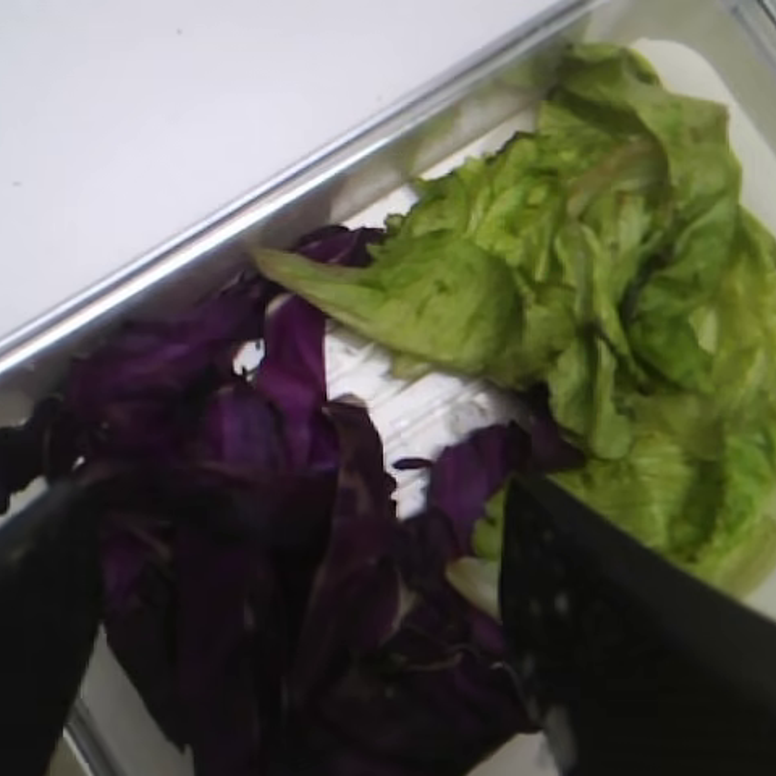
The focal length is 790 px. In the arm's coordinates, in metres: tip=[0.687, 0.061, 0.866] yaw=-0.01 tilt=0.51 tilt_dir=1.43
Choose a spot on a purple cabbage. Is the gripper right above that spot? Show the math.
Purple cabbage: at (264, 534)
Spot straight below the gripper: (286, 514)
Gap right in the picture: about -0.004 m
Gap up in the picture: about -0.004 m
Picture right, in the arm's axes = (cos(yaw), sin(yaw)) = (cos(-0.01), sin(-0.01)) = (1.000, -0.010)
Picture up, in the arm's axes = (-sin(yaw), cos(yaw)) = (0.010, 1.000)
Move = gap right * picture right + gap up * picture up = -0.004 * (1.000, -0.010) + (-0.004) * (0.010, 1.000) = (-0.004, -0.004) m
New position = tip + move = (0.687, 0.061) + (-0.004, -0.004) = (0.683, 0.057) m
Length of the move = sqrt((-0.004)^2 + (-0.004)^2) = 0.006 m
Lined up (within 0.02 m)? 0.006 < 0.02, so yes
